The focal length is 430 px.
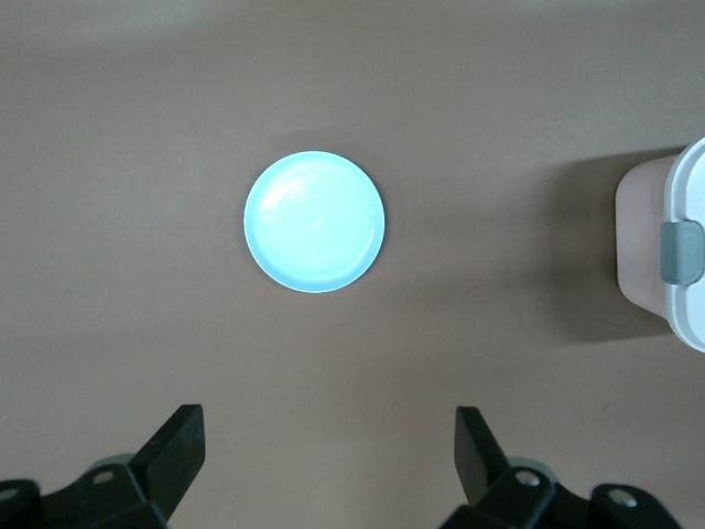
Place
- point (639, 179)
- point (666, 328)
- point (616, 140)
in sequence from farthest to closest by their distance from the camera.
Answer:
point (666, 328) → point (616, 140) → point (639, 179)

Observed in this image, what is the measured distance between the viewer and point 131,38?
1.781 ft

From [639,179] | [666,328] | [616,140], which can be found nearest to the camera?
[639,179]

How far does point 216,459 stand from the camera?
0.63 m

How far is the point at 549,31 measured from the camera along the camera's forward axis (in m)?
0.55

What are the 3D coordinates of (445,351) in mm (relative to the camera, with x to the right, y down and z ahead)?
(128, 116, 609)

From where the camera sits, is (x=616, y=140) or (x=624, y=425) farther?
(x=624, y=425)

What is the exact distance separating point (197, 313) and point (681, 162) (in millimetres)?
601

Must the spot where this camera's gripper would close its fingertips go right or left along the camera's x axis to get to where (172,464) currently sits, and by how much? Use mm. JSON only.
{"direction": "left", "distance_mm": 44}

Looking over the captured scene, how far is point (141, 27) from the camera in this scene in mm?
541

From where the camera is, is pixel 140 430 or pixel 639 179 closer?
pixel 639 179

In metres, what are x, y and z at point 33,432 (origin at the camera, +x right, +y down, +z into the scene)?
(-0.475, 0.240, 0.623)

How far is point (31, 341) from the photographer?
1.976 ft

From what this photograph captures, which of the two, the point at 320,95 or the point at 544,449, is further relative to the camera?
the point at 544,449

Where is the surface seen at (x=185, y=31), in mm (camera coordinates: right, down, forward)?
(-218, -305, 542)

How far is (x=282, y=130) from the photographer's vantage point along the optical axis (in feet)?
1.84

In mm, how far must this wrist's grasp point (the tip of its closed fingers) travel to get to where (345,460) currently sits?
519

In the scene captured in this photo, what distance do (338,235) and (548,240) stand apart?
0.945 feet

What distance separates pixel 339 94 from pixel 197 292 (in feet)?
1.08

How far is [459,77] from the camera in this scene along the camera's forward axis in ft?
1.81

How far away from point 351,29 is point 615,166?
1.294 ft

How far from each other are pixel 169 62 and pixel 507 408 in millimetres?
665

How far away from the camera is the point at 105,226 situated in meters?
0.58

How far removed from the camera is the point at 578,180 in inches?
22.59

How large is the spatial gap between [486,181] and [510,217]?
0.06 meters

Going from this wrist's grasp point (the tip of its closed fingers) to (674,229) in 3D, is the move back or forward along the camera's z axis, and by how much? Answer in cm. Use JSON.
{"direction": "forward", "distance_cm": 26.6}

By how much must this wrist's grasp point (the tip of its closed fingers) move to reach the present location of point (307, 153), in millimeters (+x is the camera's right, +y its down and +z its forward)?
(-52, -211, 385)
